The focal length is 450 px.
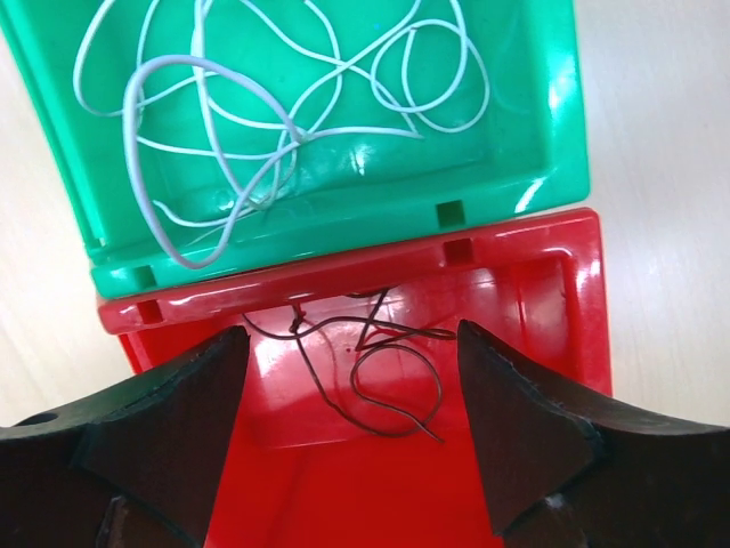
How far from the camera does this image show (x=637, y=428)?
0.201ft

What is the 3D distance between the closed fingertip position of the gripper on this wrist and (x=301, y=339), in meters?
0.072

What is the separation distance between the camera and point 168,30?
184 millimetres

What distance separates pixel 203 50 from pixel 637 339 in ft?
0.744

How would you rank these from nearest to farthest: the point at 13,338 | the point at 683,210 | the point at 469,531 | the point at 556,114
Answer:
the point at 556,114, the point at 469,531, the point at 683,210, the point at 13,338

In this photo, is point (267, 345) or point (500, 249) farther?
point (267, 345)

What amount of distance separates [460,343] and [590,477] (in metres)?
0.085

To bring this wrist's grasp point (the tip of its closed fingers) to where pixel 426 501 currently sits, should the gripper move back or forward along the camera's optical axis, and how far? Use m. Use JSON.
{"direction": "forward", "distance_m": 0.033}

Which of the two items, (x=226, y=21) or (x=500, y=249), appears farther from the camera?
(x=226, y=21)

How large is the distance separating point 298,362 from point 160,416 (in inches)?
5.26

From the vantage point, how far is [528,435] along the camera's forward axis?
8.5 cm

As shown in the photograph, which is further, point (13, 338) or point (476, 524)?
point (13, 338)

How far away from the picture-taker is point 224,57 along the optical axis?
185mm

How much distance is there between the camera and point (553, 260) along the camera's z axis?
0.123 metres

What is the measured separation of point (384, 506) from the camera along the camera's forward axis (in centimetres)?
18.4

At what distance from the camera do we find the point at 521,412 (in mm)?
88

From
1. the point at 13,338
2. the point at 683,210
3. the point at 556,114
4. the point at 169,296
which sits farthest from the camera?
the point at 13,338

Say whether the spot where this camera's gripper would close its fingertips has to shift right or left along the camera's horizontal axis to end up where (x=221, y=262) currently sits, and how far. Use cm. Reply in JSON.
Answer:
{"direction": "left", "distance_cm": 3.7}

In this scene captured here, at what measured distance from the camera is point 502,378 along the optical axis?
10.1 cm

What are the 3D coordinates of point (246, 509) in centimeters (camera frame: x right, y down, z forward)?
(-5.2, 10.1, 19.5)

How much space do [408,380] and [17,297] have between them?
20.5cm

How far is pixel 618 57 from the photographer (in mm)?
174

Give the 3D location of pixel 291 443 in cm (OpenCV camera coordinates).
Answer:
(-3.9, 8.6, 23.2)

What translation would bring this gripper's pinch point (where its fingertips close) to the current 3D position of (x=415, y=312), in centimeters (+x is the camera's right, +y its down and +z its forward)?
(2.7, -0.3, 5.6)

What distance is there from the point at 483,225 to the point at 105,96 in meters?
0.154

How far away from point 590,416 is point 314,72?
16.4 cm

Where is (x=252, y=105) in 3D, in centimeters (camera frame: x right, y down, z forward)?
(-4.8, -7.2, 18.9)
